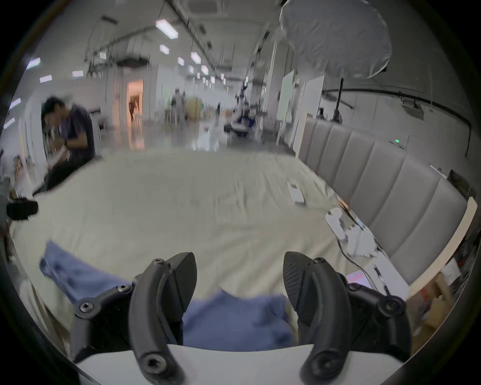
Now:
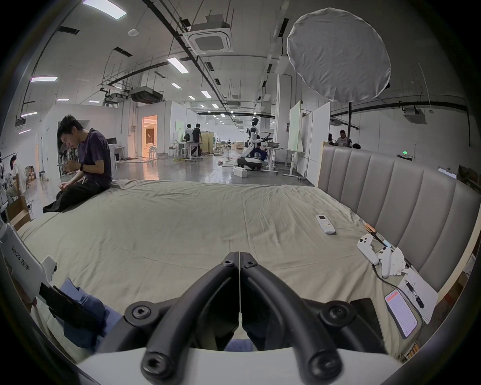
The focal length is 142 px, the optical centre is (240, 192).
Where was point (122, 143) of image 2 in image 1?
[107, 113]
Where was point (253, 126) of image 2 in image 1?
[242, 94]
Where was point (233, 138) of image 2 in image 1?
[223, 104]
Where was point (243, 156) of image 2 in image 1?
[229, 123]
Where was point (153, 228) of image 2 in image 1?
[132, 194]
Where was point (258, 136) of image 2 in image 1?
[246, 104]
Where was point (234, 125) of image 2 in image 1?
[225, 90]
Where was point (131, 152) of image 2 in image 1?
[115, 121]
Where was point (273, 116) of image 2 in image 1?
[265, 84]
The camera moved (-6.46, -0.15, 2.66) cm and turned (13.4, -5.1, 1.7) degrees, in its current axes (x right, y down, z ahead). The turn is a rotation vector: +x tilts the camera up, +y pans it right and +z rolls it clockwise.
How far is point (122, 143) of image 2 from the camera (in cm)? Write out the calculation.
In image 1: (107, 113)
Lens distortion: too large to triangulate
Depth ≈ 530.0 cm
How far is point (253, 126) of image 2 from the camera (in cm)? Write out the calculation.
In image 1: (242, 94)
Lens distortion: too large to triangulate
Depth ≈ 378.9 cm
